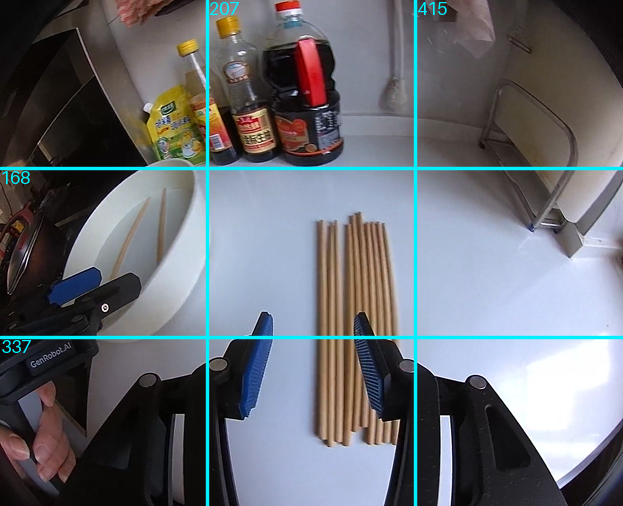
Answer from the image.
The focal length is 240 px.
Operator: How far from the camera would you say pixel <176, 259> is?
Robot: 20.6 cm
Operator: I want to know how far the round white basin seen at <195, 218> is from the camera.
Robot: 22.9 cm
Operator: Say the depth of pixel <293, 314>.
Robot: 23.4 cm
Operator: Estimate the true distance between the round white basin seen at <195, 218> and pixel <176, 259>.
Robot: 5.1 cm
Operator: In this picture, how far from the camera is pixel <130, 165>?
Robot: 35.4 cm
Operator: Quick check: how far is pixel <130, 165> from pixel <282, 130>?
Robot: 33.7 cm
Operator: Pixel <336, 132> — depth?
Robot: 31.0 cm
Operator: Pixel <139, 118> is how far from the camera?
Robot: 30.8 cm
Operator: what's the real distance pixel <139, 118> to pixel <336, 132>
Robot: 38.7 cm
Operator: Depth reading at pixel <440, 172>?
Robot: 31.1 cm
